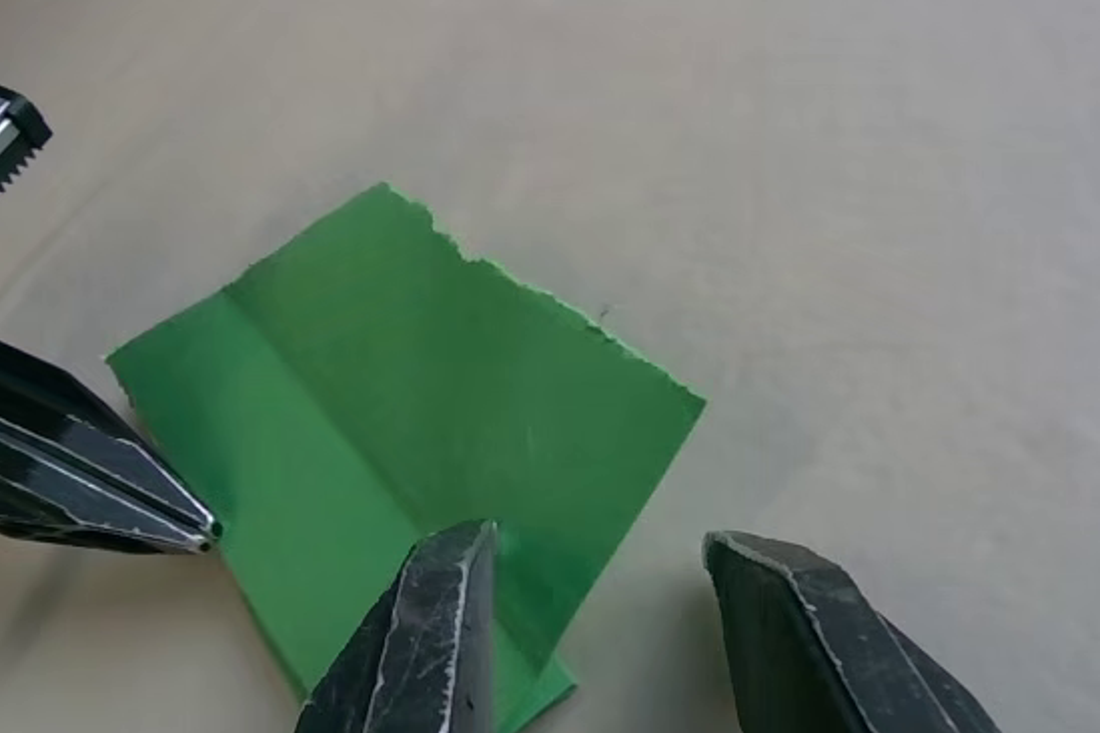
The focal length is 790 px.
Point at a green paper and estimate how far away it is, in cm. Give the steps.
Pixel: (433, 419)
Edge pixels: (265, 633), (507, 275)
Size in pixels = √((507 - 265)² + (633 - 275)²) = 432 px
Actual size ≈ 7.5 cm
Depth = focal length × actual size / size in pixels = 790 × 7.5 / 432 = 13.7 cm
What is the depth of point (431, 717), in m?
0.06
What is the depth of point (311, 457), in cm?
15.3
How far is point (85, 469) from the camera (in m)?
0.14
